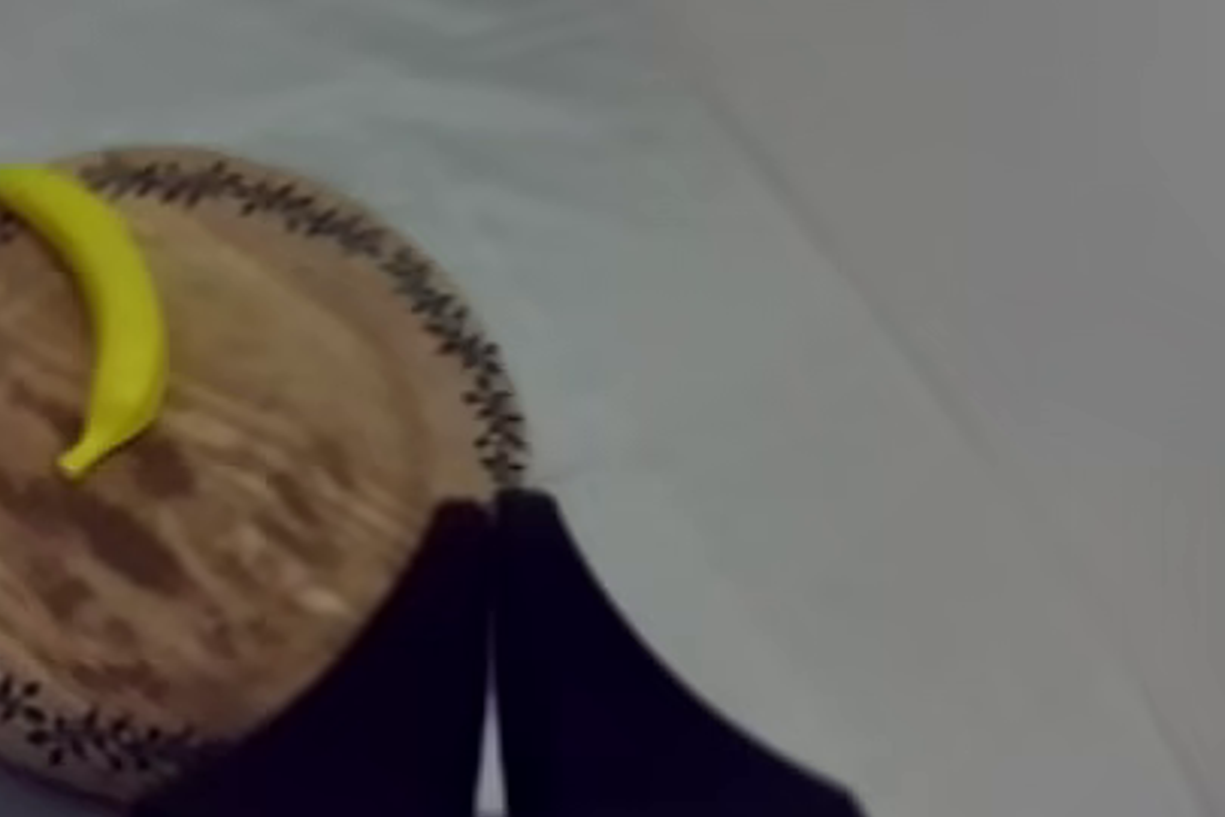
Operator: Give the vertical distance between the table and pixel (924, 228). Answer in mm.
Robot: 52
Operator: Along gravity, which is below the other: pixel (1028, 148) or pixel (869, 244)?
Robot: pixel (869, 244)
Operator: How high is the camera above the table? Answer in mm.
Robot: 456
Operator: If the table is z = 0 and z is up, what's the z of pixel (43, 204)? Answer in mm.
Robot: 28
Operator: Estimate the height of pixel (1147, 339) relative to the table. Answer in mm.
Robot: 116
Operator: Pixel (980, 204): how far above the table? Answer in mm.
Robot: 88
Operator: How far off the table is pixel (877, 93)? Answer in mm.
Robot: 82
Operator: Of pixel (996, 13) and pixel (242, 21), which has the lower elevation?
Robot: pixel (242, 21)
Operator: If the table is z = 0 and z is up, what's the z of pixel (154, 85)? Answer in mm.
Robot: 0
